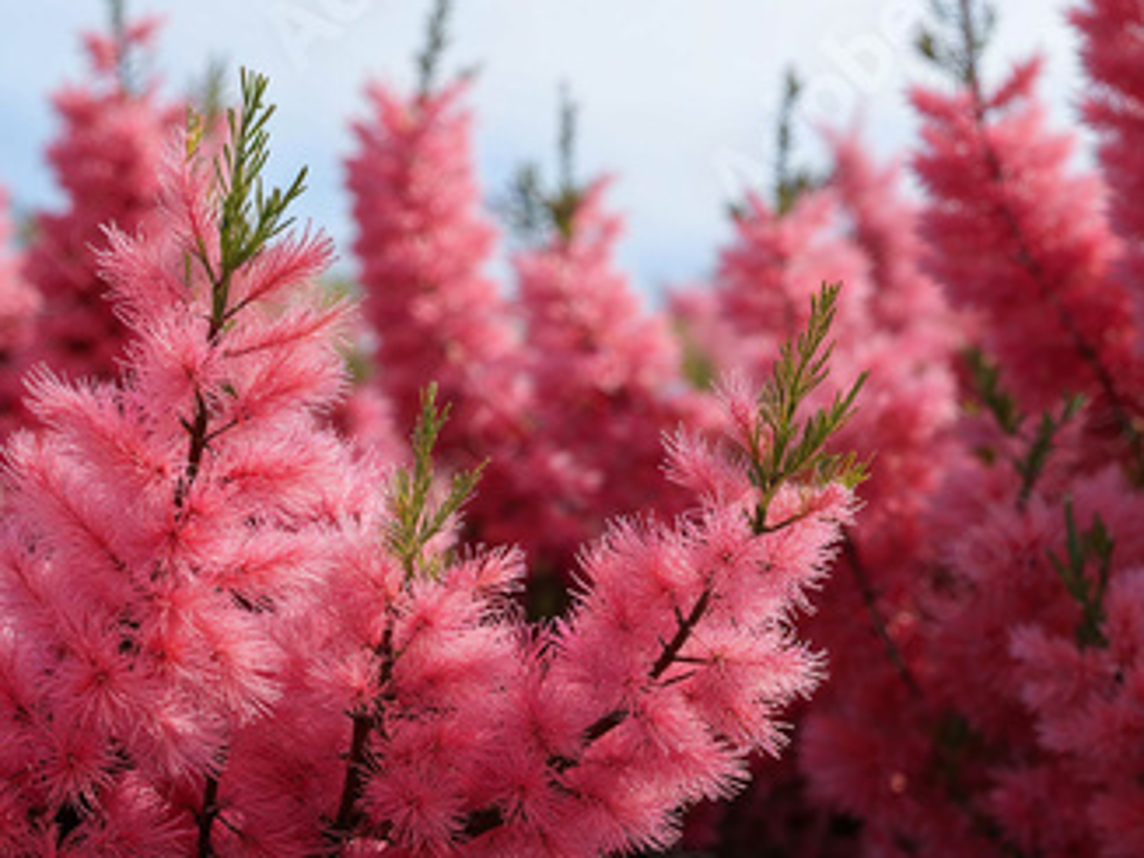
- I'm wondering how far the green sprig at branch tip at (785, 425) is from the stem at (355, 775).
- 13.0 centimetres
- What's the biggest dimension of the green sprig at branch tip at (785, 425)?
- 5.4 centimetres
